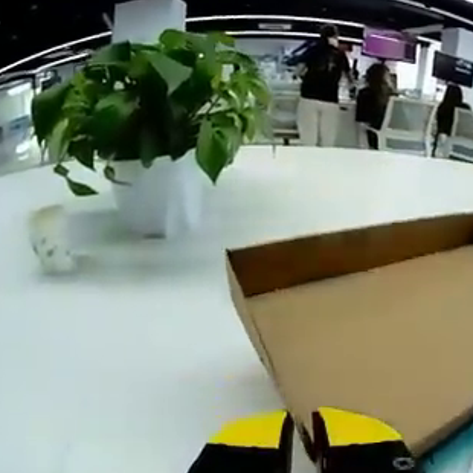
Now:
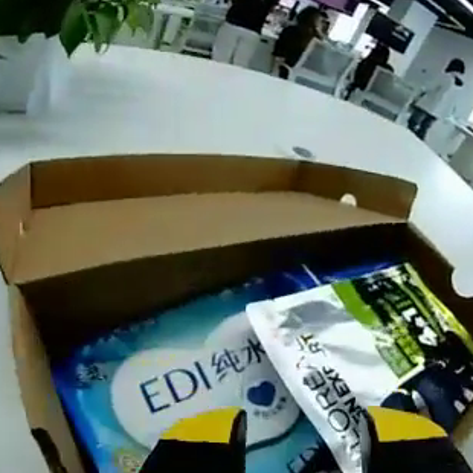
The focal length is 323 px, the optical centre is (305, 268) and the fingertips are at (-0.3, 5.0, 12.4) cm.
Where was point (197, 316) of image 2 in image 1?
[462, 444]
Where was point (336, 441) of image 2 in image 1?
out of view
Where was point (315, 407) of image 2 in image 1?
out of view
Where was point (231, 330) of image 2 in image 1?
out of view
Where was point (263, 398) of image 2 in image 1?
out of view
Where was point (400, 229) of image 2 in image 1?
out of view
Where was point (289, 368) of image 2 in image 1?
out of view
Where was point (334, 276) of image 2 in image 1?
out of view
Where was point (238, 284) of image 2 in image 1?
out of view
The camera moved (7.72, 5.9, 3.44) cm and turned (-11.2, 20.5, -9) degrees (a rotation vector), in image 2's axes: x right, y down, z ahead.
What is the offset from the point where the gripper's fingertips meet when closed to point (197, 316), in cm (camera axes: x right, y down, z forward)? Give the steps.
In image 1: (462, 444)
Lens distortion: too large to triangulate
Depth ≈ 17.1 cm
Right of the camera ≈ -6.0 cm
Down from the camera ≈ 2.7 cm
Offset = (right, down, depth) − fingertips = (-6.0, 2.7, 17.1) − (-0.3, 5.0, 12.4) = (-5.7, -2.3, 4.7) cm
Between the fingers? no
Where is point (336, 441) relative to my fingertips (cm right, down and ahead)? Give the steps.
In image 1: out of view, so can't triangulate
Depth ≈ 13.2 cm
Right of the camera ≈ 1.4 cm
Down from the camera ≈ 7.9 cm
Offset = (right, down, depth) − fingertips = (1.4, 7.9, 13.2) − (-0.3, 5.0, 12.4) = (1.7, 2.9, 0.8) cm
Between the fingers? no
